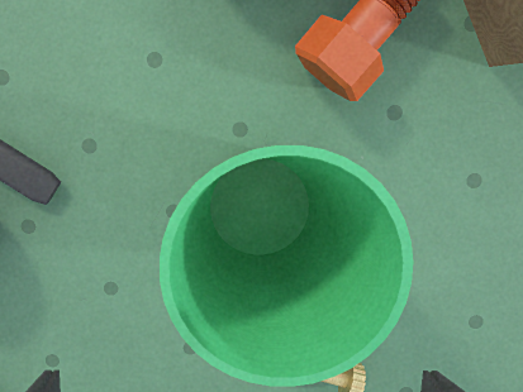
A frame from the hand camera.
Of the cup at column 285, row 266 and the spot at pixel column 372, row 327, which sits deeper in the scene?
cup at column 285, row 266

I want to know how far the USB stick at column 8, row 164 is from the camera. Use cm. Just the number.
22.5

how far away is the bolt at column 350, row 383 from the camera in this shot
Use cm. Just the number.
25.1

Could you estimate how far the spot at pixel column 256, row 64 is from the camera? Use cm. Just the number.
23.5

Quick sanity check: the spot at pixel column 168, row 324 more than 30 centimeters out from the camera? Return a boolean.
False

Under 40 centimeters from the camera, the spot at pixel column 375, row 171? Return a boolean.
True

